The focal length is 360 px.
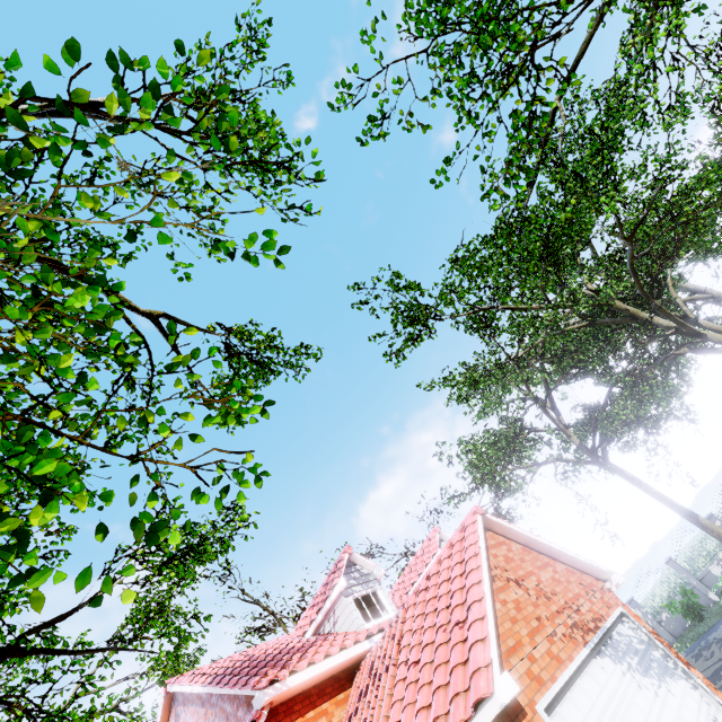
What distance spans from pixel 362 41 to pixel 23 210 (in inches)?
201

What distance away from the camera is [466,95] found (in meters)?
5.70

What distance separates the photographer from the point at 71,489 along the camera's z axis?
2.38m

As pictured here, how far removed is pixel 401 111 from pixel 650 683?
453 inches

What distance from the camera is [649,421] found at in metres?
17.4

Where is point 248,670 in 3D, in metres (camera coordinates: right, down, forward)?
(-3.14, 8.67, 10.11)

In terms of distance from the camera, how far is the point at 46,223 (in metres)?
2.79

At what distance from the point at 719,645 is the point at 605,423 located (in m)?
8.98

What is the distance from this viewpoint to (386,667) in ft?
27.3

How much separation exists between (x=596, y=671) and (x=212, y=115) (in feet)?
43.7

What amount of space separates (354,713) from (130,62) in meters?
12.2

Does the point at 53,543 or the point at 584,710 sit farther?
the point at 53,543

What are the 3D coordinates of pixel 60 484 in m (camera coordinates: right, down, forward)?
(-1.98, 0.81, 2.38)

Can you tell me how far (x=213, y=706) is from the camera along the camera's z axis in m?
10.3

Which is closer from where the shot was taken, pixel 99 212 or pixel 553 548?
pixel 99 212

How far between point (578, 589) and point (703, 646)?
13.8 m

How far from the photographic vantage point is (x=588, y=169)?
1198cm

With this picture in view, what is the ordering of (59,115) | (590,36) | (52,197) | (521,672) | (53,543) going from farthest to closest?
(53,543) → (590,36) → (59,115) → (521,672) → (52,197)

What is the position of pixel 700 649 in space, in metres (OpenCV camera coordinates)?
(14.68, 12.48, 15.63)

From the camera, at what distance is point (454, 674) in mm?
5555

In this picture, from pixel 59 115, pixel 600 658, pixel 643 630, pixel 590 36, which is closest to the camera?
pixel 59 115

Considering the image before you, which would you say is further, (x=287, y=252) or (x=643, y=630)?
(x=643, y=630)

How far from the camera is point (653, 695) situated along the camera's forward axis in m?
6.62
